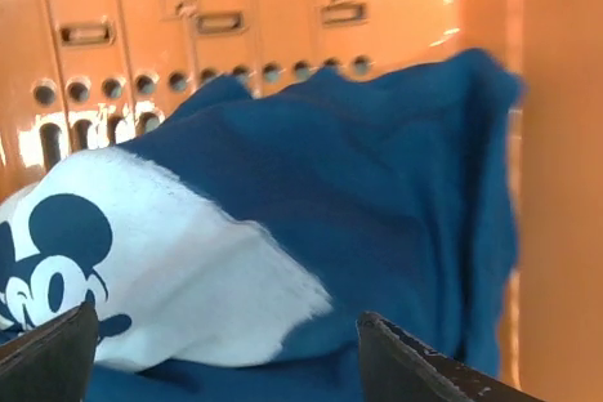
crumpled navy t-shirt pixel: [363, 193]
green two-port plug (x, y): Not found
